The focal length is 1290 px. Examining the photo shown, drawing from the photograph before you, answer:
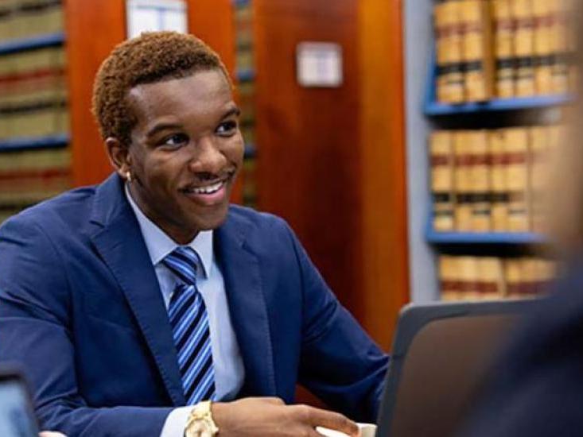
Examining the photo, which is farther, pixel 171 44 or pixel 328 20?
pixel 328 20

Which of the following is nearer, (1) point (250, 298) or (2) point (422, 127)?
(1) point (250, 298)

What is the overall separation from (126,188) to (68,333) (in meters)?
0.25

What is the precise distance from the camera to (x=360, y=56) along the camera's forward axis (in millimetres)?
4866

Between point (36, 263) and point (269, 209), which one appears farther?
point (269, 209)

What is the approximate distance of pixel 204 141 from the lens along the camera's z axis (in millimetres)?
1798

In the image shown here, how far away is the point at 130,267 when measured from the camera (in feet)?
5.76

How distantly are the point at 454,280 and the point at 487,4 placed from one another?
38.0 inches

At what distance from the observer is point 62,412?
5.19 feet

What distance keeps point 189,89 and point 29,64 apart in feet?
9.03

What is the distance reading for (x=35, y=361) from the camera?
162 cm

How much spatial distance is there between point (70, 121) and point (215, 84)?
8.10 feet

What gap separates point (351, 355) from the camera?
189 centimetres

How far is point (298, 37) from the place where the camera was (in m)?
4.89

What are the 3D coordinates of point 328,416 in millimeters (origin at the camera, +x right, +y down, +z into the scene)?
(39, 214, 1387)

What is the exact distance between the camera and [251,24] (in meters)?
4.81

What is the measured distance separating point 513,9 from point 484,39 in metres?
0.14

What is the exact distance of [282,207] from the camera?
4.95 m

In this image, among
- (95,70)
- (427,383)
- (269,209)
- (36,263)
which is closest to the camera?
(427,383)

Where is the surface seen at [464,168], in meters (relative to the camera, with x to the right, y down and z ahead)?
(0.60, -0.17, 4.48)

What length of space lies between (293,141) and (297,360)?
3.10 metres

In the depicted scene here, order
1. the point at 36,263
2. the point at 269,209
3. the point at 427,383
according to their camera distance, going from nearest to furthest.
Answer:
the point at 427,383 < the point at 36,263 < the point at 269,209

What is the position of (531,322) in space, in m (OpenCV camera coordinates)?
(0.08, 0.03, 0.42)
